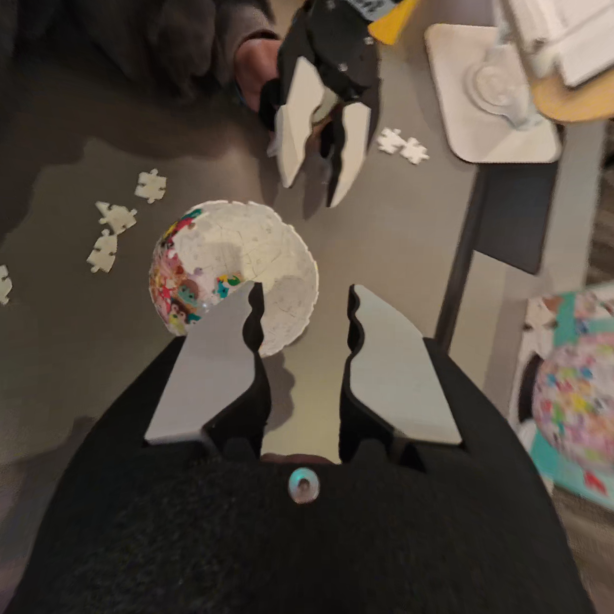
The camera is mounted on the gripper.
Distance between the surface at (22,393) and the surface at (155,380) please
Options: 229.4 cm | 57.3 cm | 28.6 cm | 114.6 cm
28.6 cm
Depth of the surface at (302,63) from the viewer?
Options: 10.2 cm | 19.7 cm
19.7 cm
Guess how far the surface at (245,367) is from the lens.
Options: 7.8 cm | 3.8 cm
7.8 cm
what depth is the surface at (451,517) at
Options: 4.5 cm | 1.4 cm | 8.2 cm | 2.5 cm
4.5 cm
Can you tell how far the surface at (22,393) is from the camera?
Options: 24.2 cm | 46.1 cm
24.2 cm
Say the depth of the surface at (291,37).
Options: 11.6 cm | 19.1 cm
19.1 cm
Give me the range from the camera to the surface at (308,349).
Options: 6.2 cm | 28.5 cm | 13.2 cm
28.5 cm
